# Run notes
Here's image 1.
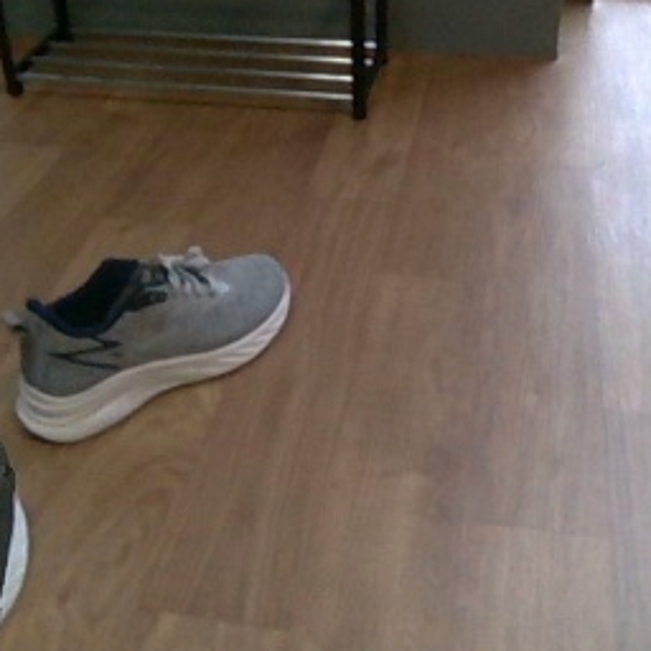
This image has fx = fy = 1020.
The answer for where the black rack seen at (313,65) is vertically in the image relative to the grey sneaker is up.
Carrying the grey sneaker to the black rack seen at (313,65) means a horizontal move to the right in the frame.
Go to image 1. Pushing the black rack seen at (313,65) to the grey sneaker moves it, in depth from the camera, closer
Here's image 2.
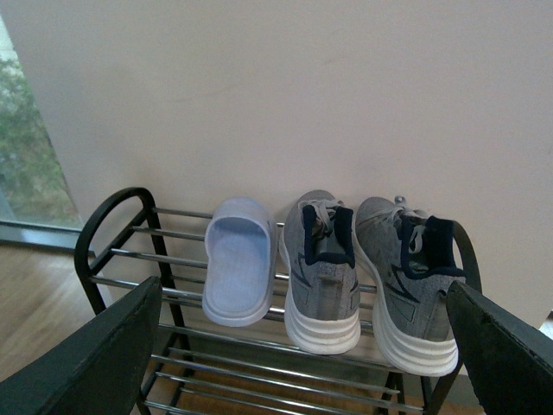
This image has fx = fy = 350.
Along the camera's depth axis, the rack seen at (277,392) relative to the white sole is farther.
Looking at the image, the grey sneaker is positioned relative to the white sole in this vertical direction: up.
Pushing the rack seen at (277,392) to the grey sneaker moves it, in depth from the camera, closer
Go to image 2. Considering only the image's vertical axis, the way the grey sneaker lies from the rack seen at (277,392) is up.
